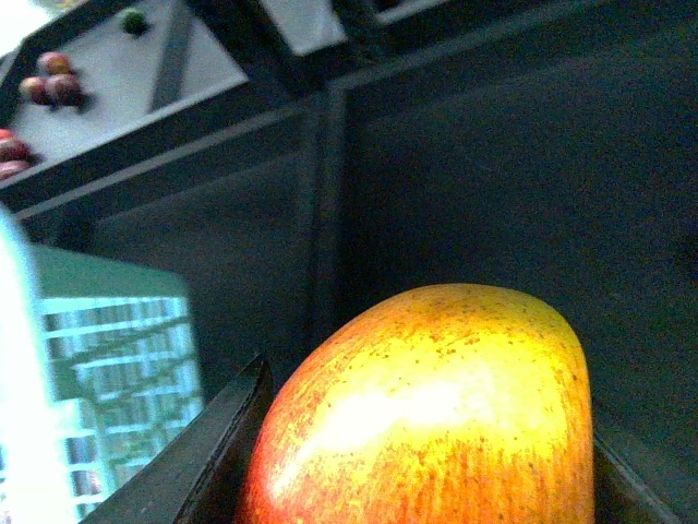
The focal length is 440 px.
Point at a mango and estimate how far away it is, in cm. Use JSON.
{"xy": [436, 405], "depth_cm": 6.0}
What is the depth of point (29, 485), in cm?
14.9
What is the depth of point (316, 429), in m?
0.064
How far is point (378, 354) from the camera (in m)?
0.066
